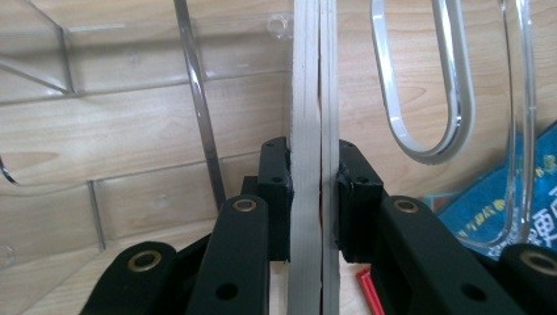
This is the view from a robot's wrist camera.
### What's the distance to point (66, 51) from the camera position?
Close to 18.2 cm.

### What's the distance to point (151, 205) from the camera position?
Close to 19.3 cm.

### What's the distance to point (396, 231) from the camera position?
Close to 6.5 cm.

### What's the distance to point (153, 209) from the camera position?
Close to 19.3 cm.

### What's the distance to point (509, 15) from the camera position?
Close to 26.2 cm.

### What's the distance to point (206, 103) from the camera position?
Close to 20.0 cm.

